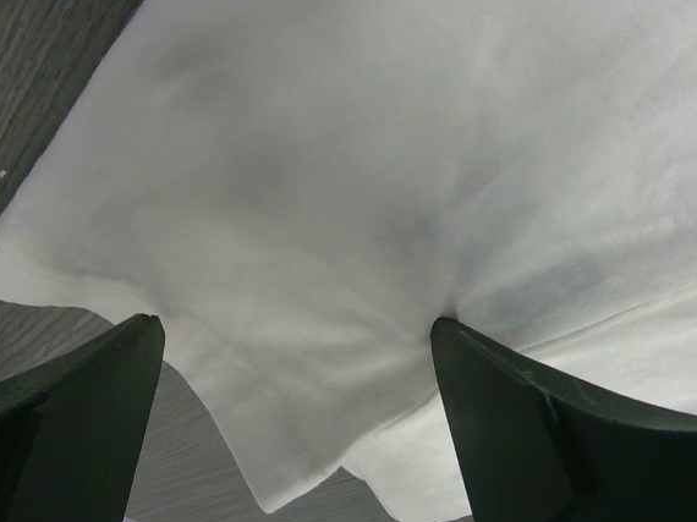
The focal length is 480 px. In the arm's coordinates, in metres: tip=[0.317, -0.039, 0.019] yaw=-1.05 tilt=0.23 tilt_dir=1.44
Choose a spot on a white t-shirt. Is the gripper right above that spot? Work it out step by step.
White t-shirt: at (308, 164)
Where the gripper would land: (298, 318)
Error right in the image ≈ 0.002 m
Error up in the image ≈ 0.053 m
Image right, in the arm's axes = (cos(yaw), sin(yaw)) = (cos(-1.05), sin(-1.05)) = (0.498, -0.867)
Image up, in the arm's axes = (-sin(yaw), cos(yaw)) = (0.867, 0.498)
Move = error right × image right + error up × image up = 0.002 × (0.498, -0.867) + 0.053 × (0.867, 0.498) = (0.047, 0.025) m
Goal = tip + move = (0.317, -0.039) + (0.047, 0.025) = (0.364, -0.014) m
Length of the move = √(0.047² + 0.025²) = 0.053 m
Lined up (within 0.02 m)? 0.053 ≥ 0.02, so no
